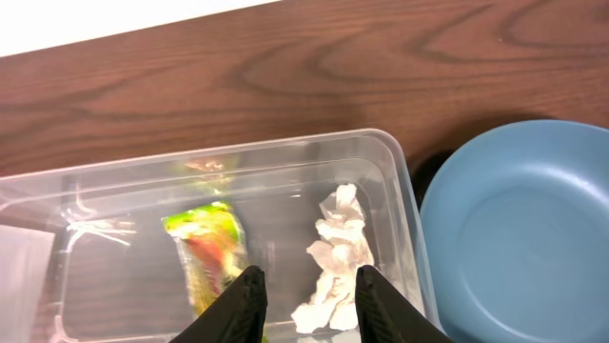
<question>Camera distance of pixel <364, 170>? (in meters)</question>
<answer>0.227</answer>
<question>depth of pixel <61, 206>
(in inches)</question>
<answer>10.7</answer>
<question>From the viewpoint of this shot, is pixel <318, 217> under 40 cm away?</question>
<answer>Yep</answer>
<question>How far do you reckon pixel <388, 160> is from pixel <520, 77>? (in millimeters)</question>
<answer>215</answer>
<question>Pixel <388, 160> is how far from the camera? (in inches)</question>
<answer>7.5</answer>
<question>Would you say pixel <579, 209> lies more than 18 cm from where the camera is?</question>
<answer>Yep</answer>
